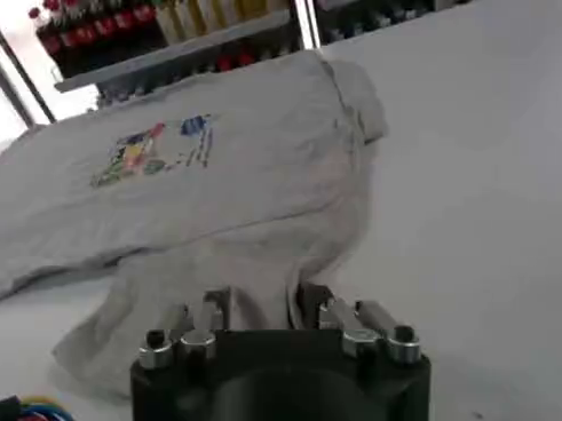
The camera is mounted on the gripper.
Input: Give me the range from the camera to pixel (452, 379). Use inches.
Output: roughly 7.0 inches
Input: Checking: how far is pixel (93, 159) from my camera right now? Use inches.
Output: roughly 17.2 inches
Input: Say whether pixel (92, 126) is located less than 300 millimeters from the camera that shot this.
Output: no
